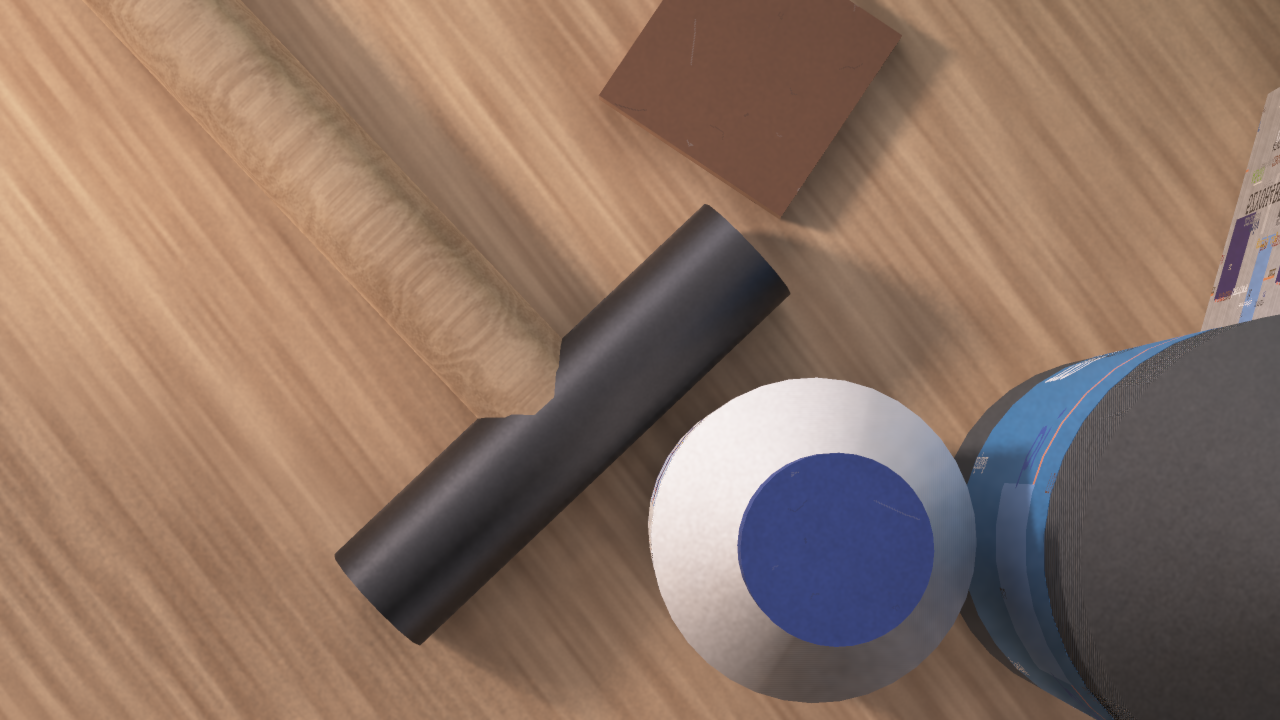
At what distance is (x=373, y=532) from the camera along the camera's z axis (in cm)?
56.1

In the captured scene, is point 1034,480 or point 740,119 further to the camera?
point 740,119

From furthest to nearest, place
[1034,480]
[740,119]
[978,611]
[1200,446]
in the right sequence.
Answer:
[740,119], [978,611], [1034,480], [1200,446]

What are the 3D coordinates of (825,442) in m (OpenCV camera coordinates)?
(0.031, 0.014, 0.436)

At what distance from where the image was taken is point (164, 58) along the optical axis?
0.563 meters

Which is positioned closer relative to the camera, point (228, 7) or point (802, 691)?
point (802, 691)

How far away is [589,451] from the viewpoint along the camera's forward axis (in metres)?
0.559

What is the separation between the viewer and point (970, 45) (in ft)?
1.923

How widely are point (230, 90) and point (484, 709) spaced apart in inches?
5.72

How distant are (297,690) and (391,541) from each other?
47 millimetres

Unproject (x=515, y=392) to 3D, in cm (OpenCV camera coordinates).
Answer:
(-2.6, 0.7, 55.7)

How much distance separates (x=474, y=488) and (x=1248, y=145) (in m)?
0.188

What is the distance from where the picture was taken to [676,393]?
1.851 feet

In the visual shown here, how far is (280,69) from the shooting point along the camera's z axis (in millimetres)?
563

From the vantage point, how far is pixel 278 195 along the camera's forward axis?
1.853 ft

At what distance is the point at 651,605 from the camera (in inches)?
22.88

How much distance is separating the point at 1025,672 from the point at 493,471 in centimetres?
11.8
